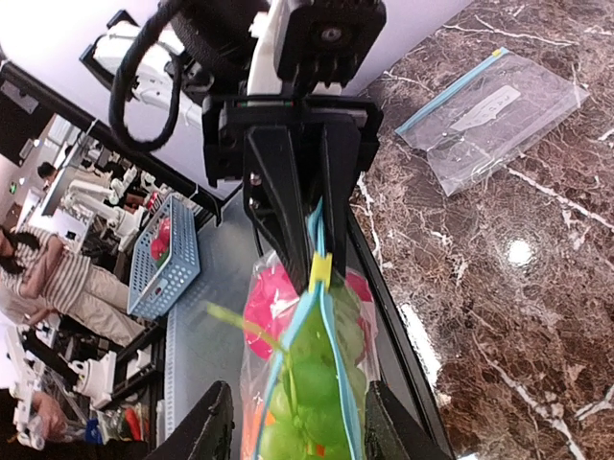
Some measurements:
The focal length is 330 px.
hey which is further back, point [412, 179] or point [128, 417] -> Point [128, 417]
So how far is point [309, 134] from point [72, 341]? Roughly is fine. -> 2832 millimeters
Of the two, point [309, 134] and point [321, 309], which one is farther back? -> Point [309, 134]
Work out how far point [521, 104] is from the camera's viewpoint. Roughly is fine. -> 324 millimeters
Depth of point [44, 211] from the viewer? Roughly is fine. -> 704 millimeters
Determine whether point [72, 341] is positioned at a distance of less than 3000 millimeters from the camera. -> Yes
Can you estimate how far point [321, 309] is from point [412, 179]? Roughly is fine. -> 334 millimeters
